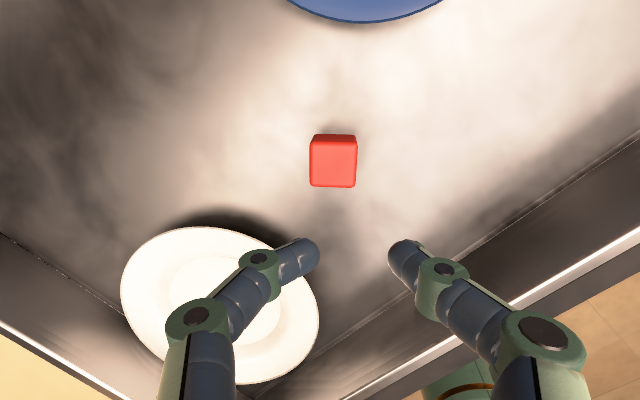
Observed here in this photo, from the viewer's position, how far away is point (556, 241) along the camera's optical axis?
0.172m

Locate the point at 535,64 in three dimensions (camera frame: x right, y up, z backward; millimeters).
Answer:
(123, 77, -170)

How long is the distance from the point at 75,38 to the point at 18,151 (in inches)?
3.88

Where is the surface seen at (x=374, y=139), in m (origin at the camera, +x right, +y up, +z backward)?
(0.035, 0.039, -0.193)

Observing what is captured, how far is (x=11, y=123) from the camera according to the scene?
0.677 feet

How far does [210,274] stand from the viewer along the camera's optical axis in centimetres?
23.9

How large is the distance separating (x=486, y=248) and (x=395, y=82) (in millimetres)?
130

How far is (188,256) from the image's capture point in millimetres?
223

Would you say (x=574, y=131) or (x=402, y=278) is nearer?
(x=402, y=278)

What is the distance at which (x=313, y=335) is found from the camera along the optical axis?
23.9 cm

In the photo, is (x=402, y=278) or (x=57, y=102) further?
(x=57, y=102)

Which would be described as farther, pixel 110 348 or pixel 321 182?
pixel 110 348

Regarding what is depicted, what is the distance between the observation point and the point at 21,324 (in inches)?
8.41

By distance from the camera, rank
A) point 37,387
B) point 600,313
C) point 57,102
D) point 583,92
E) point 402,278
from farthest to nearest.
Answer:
point 600,313, point 37,387, point 57,102, point 583,92, point 402,278

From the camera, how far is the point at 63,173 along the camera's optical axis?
218 millimetres

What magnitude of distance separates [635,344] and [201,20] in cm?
212.5

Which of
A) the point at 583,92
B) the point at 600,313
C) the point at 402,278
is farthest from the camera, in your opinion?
the point at 600,313

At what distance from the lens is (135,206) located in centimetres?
22.5

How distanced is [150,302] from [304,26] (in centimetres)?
23.5

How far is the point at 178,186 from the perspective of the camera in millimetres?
216

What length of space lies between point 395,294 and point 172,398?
0.217 m

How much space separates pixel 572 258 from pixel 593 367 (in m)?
1.958

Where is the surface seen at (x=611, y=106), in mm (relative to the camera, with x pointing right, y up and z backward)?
(172, 55, -175)
